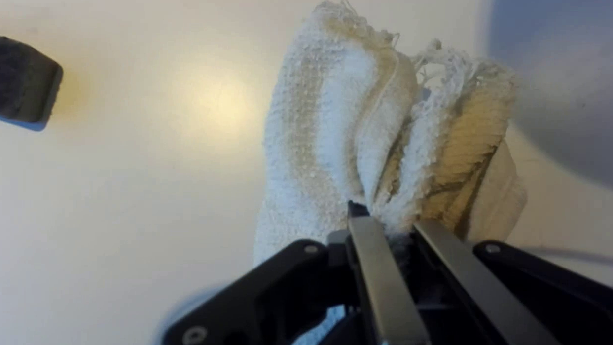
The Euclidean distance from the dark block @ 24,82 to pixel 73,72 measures 30mm.
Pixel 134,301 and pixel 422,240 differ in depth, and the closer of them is pixel 422,240.
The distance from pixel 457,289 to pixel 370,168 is 55mm.
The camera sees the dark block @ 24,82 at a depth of 256mm.
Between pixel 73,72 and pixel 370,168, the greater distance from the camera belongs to pixel 73,72.
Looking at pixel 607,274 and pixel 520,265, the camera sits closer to pixel 520,265.
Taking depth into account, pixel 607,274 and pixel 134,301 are 355mm apart.
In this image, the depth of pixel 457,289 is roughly 96mm.
